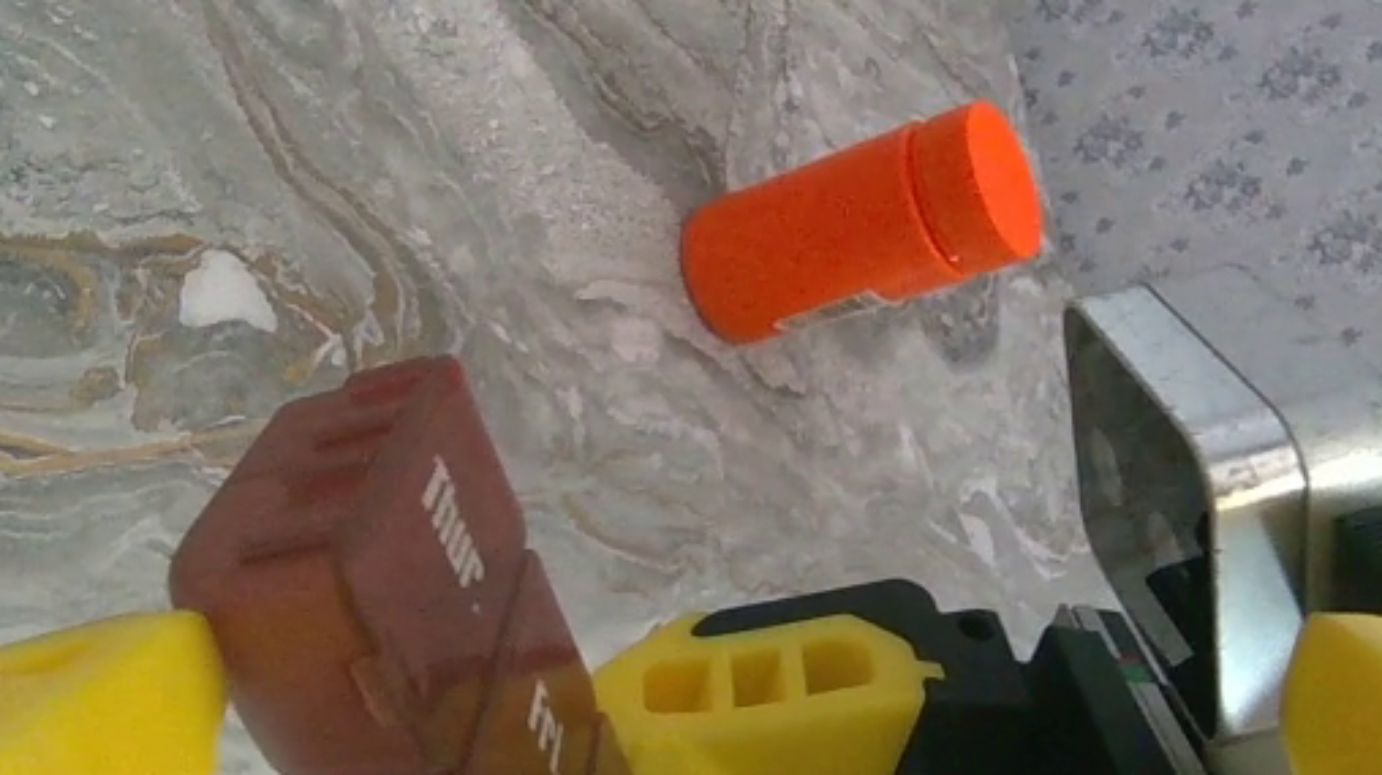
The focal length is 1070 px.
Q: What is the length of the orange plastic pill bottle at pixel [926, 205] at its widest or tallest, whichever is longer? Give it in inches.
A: 4.6 in
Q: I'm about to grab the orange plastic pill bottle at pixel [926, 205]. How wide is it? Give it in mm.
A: 49 mm
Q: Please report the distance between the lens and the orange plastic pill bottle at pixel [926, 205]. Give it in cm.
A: 31.3 cm
